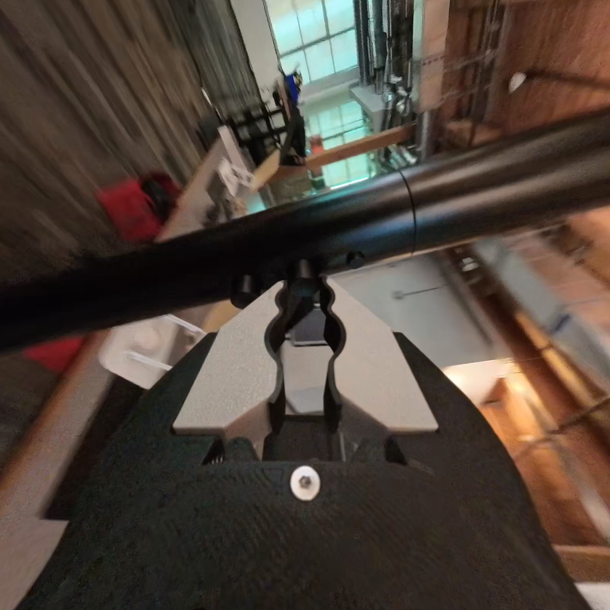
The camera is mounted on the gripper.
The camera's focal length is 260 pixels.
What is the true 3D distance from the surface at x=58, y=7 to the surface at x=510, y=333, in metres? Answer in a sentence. The segment joining the surface at x=58, y=7 and the surface at x=510, y=333 has a length of 4.93 m.
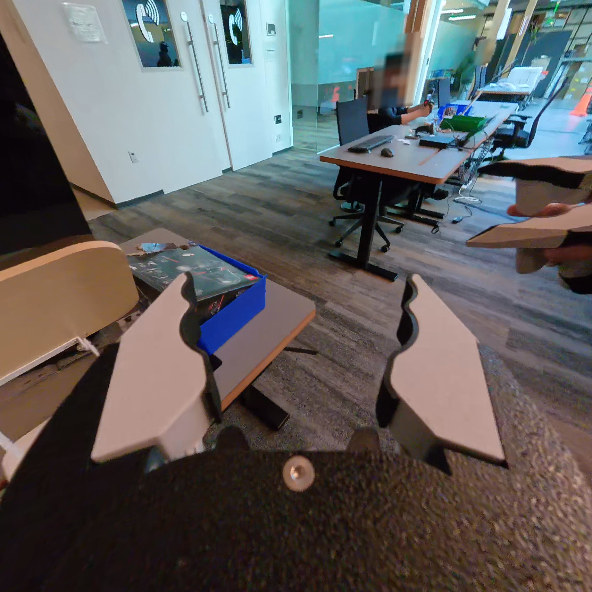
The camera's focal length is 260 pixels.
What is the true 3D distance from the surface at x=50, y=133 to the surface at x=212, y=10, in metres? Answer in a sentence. The segment joining the surface at x=50, y=133 and the surface at x=212, y=10 has a length of 2.28 m.
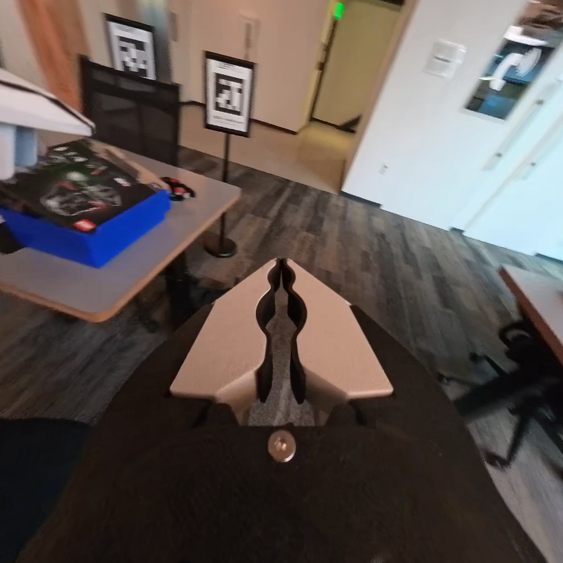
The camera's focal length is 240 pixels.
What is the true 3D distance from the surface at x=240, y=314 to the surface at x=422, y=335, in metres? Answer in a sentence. The segment joining the surface at x=240, y=314 and the surface at x=422, y=335 has a length of 1.87 m.
